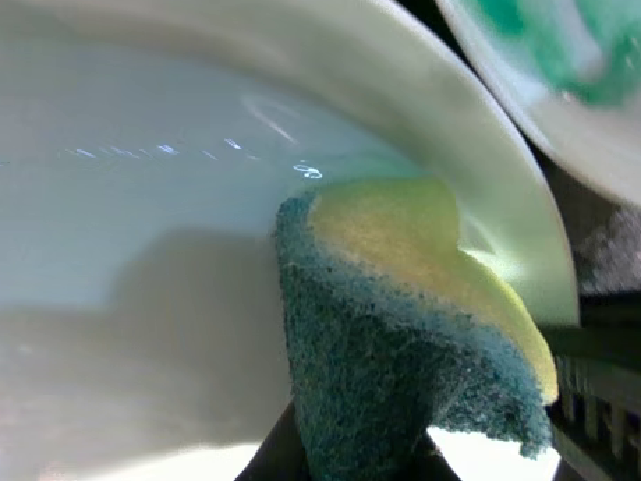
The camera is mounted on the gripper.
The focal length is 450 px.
Query: distance from camera to pixel column 604, row 464? Measure in centimetres.
Result: Roughly 8.3 centimeters
Query: Pixel column 375, row 275 from pixel column 180, row 386, distance? Measure in centimetres.
Result: Roughly 4.8 centimeters
Query: Find the depth of pixel column 254, row 276. Measure in centimetres.
Result: Roughly 8.4 centimeters
Query: depth of pixel column 180, row 386
Measure in centimetres.
Result: Roughly 8.7 centimeters
Query: Pixel column 375, row 275 vs pixel column 245, row 350: is the first one nearer the camera? Reply YES or NO.
Result: YES
Query: what depth is pixel column 623, row 452 at
Measure in centimetres.
Result: Roughly 8.1 centimeters
